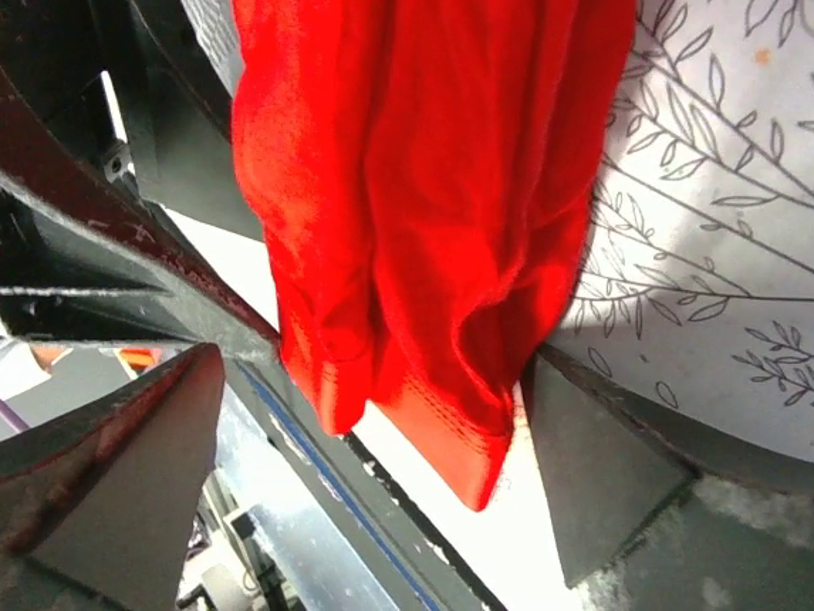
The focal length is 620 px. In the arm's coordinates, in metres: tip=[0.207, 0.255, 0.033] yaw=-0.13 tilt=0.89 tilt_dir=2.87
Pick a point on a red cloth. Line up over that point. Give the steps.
Red cloth: pixel (433, 57)
Spot straight below the gripper: (371, 352)
Offset right in the picture ≈ 0.011 m
Offset up in the picture ≈ 0.077 m
Picture right, in the arm's axes = (cos(yaw), sin(yaw)) = (cos(-0.13), sin(-0.13)) = (0.992, -0.130)
Picture up, in the arm's axes = (-sin(yaw), cos(yaw)) = (0.130, 0.992)
Move = offset right · picture right + offset up · picture up = 0.011 · (0.992, -0.130) + 0.077 · (0.130, 0.992) = (0.021, 0.075) m
New position = tip + move = (0.207, 0.255) + (0.021, 0.075) = (0.228, 0.330) m
Distance to move = √(0.021² + 0.075²) = 0.078 m
Lined up before moving (within 0.02 m)? 0.078 ≥ 0.02, so no
